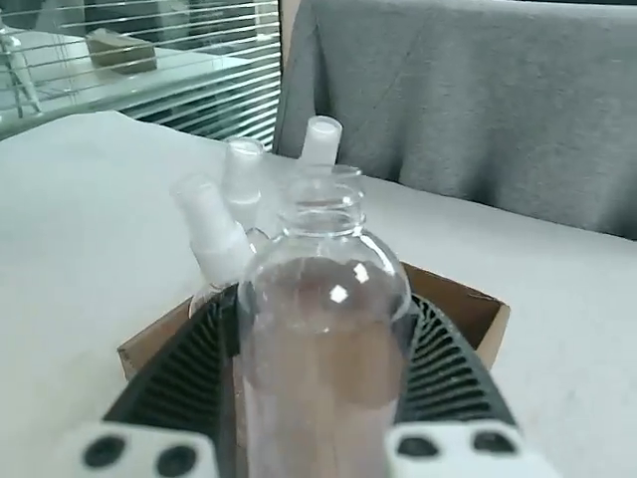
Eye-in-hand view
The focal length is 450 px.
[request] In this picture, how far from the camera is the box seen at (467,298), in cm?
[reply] 27.7
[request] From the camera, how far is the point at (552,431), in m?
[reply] 0.261
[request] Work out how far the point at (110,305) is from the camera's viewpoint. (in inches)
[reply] 13.5
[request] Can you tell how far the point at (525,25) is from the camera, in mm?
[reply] 404
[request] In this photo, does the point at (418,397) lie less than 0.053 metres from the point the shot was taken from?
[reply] No
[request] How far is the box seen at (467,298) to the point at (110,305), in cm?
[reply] 26.1
